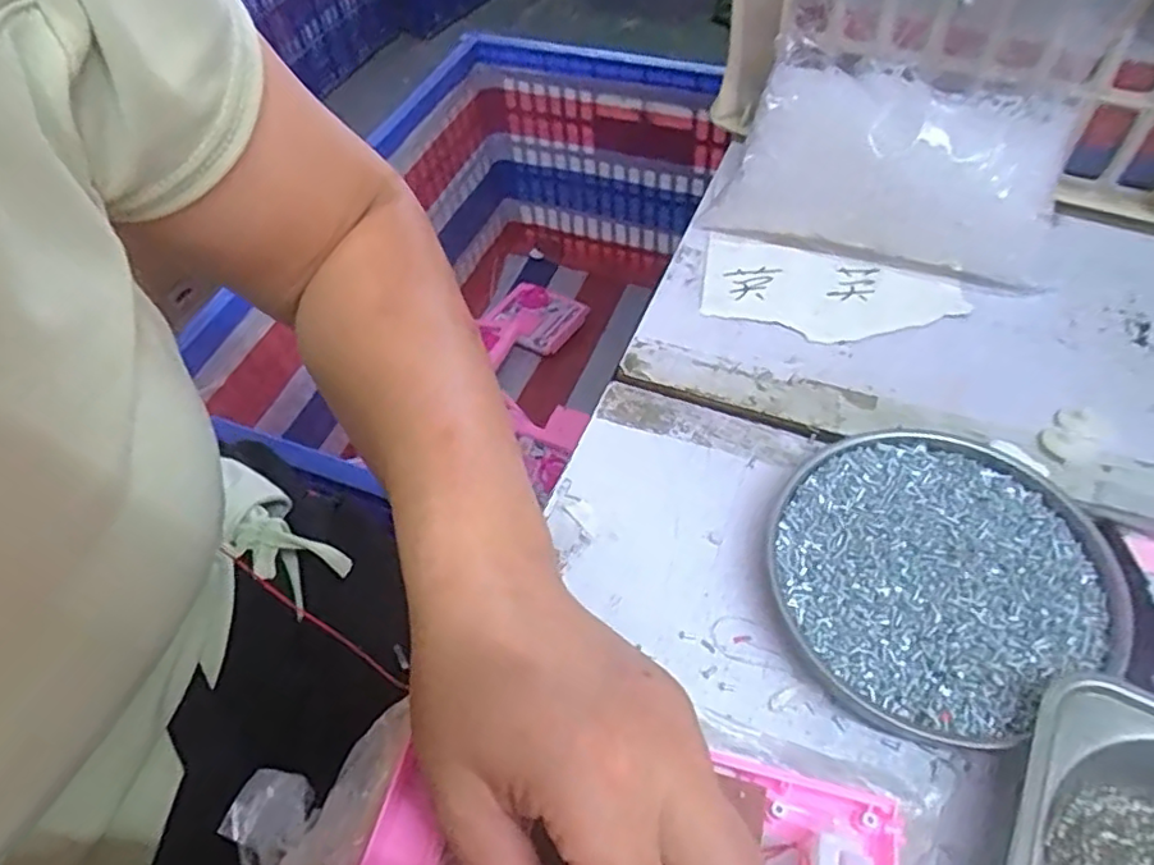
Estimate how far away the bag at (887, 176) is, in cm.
42.0
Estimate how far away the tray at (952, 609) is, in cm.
30.4
